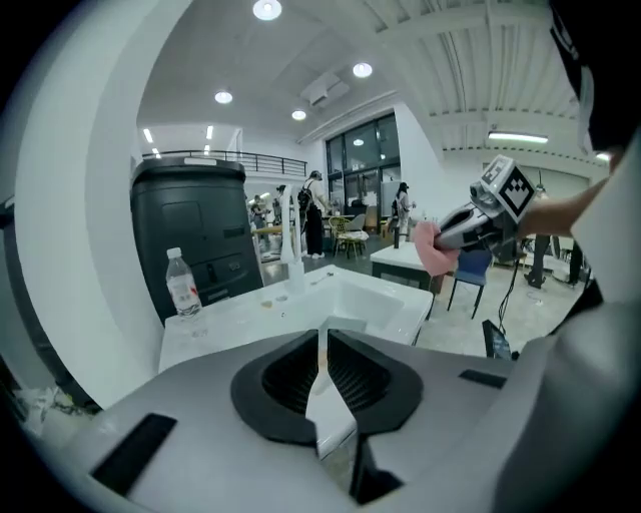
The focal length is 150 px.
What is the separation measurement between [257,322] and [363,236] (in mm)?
1806

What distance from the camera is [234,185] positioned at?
0.648 meters

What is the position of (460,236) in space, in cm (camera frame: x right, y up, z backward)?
(22.1, 2.8, -18.8)

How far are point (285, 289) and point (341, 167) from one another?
7.183 m

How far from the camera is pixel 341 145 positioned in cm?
601.6

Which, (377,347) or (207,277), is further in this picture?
(207,277)

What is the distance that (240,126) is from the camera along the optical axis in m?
4.354

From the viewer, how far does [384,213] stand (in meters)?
5.394

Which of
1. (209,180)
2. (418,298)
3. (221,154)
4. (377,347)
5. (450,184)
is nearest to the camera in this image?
(377,347)

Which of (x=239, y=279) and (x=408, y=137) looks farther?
(x=408, y=137)

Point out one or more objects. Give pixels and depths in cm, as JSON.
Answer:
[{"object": "scrubber", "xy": [430, 248], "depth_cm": 21.6}]

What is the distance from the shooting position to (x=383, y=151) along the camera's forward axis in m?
4.795

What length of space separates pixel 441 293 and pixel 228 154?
24.744ft

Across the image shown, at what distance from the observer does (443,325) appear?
1179mm

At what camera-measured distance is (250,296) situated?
1.631 feet

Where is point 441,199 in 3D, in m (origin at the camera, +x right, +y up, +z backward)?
(3.366, 1.533, -3.437)

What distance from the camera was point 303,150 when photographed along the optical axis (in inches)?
267.34

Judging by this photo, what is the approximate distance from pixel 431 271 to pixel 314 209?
2.512m
